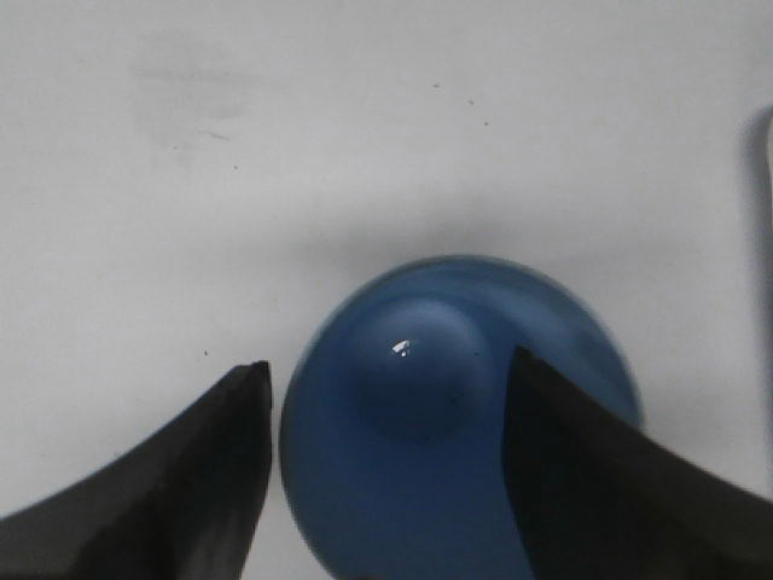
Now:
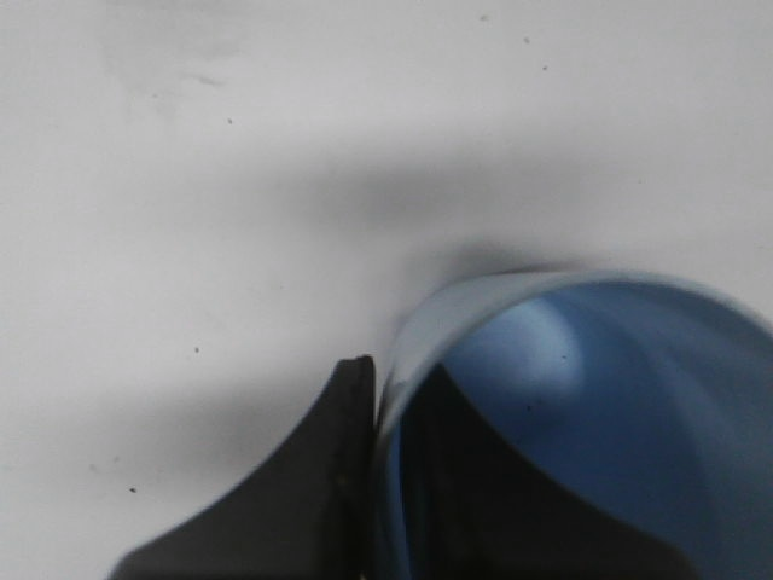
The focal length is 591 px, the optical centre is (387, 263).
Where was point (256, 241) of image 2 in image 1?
[255, 263]
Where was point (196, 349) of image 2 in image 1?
[205, 353]
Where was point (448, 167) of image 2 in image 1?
[411, 202]
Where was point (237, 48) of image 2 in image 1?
[241, 111]
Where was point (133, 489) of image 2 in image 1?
hidden
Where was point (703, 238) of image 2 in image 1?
[620, 259]
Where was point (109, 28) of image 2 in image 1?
[140, 96]
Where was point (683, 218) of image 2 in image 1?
[602, 242]
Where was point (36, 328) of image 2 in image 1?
[74, 336]
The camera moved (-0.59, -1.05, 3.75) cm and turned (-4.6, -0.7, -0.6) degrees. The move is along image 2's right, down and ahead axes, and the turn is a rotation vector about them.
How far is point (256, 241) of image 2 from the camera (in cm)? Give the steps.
In image 1: (255, 263)
Lens distortion: small
With the camera's turn undone = (255, 263) rotated by (4.6, 0.7, 0.6) degrees = (262, 214)
Parallax in y = 214 - 241 = -27 px
Pixels from centre = 214 - 263 = -49 px
Depth = (focal length * move down - pixels from centre * move ahead) / parallax = (591 * (-1.05) - (-49) * 3.75) / (-27) = (-620.55 - (-183.75)) / (-27) = -436.8 / (-27) = 16.2 cm
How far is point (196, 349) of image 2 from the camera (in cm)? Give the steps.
In image 1: (205, 353)
Lens distortion: small
With the camera's turn undone = (205, 353) rotated by (4.6, 0.7, 0.6) degrees = (214, 303)
Parallax in y = 303 - 349 = -46 px
Pixels from centre = 303 - 263 = 40 px
Depth = (focal length * move down - pixels from centre * move ahead) / parallax = (591 * (-1.05) - 40 * 3.75) / (-46) = (-620.55 - 150) / (-46) = -770.55 / (-46) = 16.8 cm
